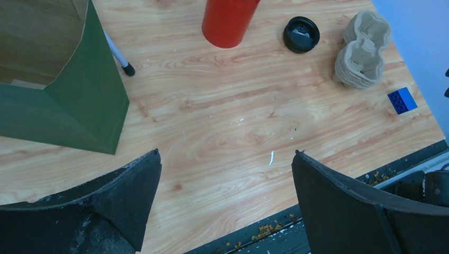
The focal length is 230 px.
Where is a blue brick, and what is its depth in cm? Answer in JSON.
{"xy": [402, 101], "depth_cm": 61.7}
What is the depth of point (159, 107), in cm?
47.5
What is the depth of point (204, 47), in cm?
54.1
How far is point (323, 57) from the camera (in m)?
0.625
